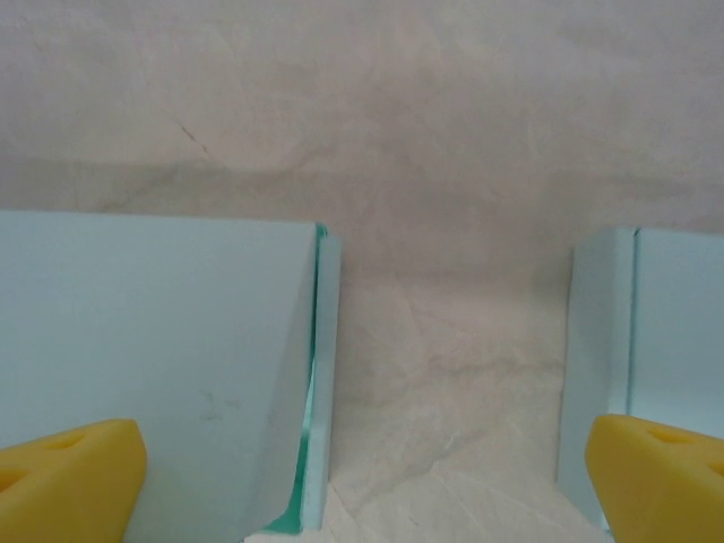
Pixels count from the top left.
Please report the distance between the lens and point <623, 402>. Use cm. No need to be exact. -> Around 14 centimetres.
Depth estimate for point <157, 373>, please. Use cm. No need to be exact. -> Maybe 12 centimetres.
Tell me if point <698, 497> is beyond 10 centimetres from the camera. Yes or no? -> no
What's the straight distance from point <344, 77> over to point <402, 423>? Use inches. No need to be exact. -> About 6 inches.
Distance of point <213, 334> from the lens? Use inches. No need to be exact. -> 5 inches or so.
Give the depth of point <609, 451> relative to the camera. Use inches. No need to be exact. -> That's 3 inches.
